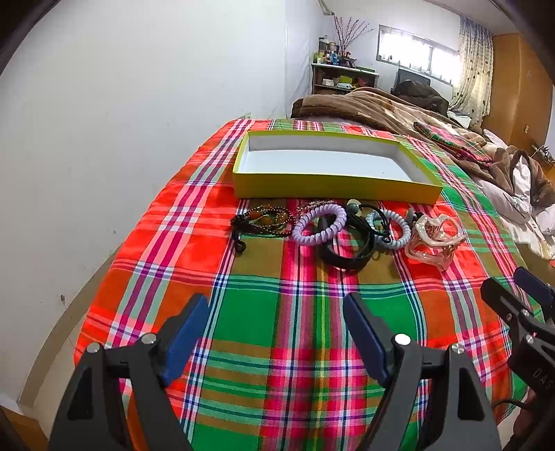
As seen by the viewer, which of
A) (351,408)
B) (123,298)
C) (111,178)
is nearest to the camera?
(351,408)

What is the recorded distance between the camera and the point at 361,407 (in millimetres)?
95

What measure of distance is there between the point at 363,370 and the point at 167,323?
122 mm

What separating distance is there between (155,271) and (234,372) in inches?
4.47

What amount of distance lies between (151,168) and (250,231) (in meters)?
0.810

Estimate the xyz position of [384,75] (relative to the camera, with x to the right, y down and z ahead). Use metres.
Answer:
(1.309, -1.940, 1.718)

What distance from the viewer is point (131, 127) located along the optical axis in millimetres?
596

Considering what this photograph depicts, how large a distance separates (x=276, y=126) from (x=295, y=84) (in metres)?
1.709

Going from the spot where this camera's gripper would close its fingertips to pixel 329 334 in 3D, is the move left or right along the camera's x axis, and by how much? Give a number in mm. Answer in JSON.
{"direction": "right", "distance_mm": 39}

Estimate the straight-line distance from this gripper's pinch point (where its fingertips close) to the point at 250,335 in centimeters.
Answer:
3.6

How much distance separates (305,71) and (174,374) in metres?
2.392

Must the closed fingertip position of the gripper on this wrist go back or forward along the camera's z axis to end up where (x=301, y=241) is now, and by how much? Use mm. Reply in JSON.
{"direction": "forward", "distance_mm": 51}

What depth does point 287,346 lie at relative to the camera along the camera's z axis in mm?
130

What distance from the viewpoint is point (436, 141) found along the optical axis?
575 millimetres

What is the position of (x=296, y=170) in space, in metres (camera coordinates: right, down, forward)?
(0.030, -0.093, 0.283)

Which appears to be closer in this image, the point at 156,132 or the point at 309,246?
the point at 309,246

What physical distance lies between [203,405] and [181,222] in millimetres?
178

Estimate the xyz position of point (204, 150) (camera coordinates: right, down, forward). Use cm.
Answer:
(-12.4, -15.8, 34.4)

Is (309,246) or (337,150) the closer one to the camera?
(309,246)

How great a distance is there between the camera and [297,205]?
235 millimetres

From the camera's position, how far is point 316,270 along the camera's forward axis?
174 millimetres

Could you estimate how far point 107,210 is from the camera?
635mm

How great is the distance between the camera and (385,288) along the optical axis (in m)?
0.159

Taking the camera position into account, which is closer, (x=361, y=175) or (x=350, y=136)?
(x=361, y=175)

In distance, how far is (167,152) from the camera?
81.7 centimetres

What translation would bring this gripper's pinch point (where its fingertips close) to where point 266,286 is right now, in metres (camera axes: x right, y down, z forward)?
(-0.006, 0.003, 0.033)

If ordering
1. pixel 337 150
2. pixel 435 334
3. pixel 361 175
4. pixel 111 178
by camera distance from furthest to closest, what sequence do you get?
pixel 111 178 > pixel 337 150 > pixel 361 175 > pixel 435 334
